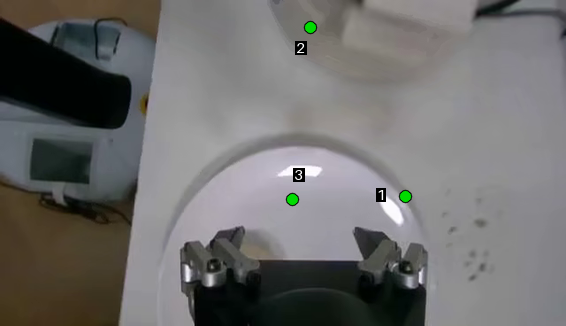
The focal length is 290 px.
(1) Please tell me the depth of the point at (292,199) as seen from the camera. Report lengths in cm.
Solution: 36.6
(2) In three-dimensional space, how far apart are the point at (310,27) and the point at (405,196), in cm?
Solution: 24.3
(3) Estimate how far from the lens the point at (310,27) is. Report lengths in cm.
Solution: 33.7
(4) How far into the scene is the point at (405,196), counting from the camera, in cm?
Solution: 38.7
